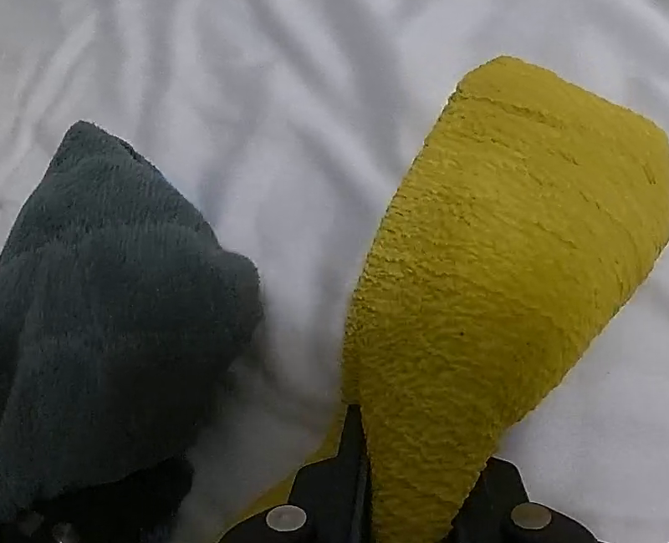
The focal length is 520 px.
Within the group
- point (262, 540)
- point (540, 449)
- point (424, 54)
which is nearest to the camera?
point (262, 540)

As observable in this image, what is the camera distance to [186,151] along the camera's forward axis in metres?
0.183

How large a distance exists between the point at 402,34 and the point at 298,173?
6.3 cm

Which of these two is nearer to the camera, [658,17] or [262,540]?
[262,540]

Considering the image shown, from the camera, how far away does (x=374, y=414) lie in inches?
3.49

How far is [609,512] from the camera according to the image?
10.6 cm

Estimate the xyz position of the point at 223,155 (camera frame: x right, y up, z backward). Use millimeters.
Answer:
(-39, 40, -177)

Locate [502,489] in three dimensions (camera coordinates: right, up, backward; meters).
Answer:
(0.028, -0.038, -0.082)

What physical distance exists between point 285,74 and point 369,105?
1.48 inches

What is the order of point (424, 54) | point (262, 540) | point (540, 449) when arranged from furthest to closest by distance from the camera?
point (424, 54)
point (540, 449)
point (262, 540)

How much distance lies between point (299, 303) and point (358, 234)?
0.026m

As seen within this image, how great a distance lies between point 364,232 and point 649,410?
0.092 meters

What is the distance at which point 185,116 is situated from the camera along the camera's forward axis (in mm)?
190

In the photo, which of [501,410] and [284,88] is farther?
[284,88]

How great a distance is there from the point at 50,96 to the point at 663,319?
0.900 ft

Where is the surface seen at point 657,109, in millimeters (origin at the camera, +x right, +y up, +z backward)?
(98, 52, -135)

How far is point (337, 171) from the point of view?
161 millimetres

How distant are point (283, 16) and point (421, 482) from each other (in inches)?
7.14

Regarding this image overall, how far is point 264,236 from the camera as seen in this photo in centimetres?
16.1

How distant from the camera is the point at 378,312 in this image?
9.1 cm

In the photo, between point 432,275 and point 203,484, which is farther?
point 203,484

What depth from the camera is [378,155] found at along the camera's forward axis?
0.158m

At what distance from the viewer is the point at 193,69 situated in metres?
0.199
